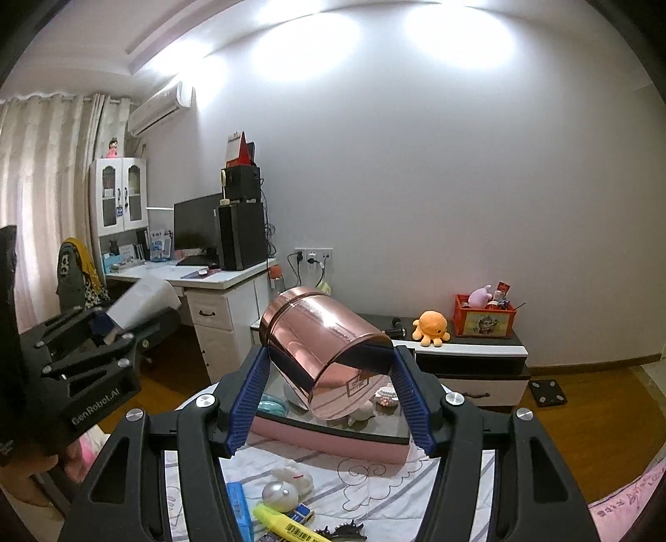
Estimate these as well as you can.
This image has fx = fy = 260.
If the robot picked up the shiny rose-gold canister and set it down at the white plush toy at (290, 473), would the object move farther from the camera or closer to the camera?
farther

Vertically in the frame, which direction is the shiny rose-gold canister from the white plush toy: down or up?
up

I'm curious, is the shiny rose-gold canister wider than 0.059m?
no

